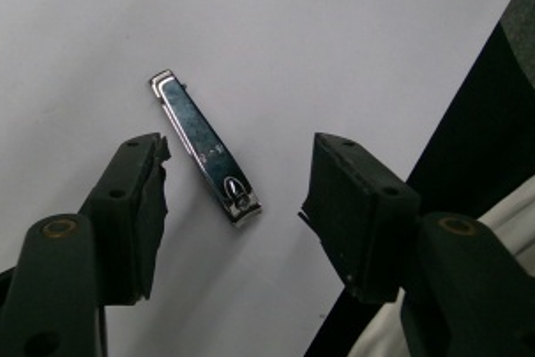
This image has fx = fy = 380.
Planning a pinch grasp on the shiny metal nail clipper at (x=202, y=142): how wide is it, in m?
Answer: 0.011m
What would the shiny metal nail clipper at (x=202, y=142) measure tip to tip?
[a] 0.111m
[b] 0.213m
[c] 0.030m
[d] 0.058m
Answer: [d] 0.058m
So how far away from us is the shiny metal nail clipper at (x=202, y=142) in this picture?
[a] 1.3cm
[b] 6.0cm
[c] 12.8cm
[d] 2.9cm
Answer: [c] 12.8cm
